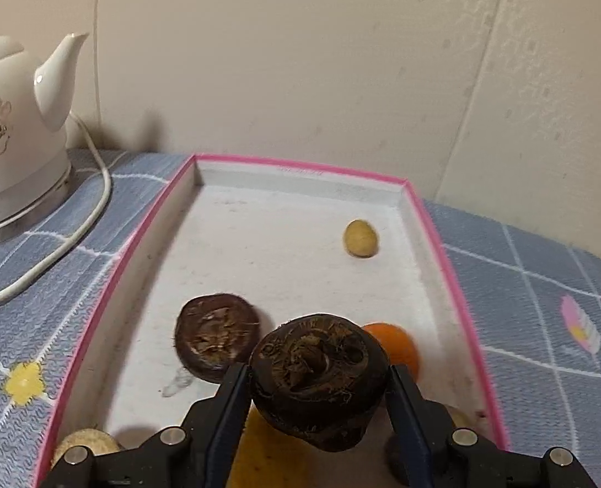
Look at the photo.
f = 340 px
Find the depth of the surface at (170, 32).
about 26.9 centimetres
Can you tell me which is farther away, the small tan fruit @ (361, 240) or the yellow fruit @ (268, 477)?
the small tan fruit
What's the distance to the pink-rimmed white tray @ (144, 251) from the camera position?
about 18.1 centimetres
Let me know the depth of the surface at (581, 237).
about 31.4 centimetres
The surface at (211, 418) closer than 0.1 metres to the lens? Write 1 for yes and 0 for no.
1
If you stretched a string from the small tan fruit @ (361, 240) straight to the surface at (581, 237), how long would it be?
about 32.0 centimetres
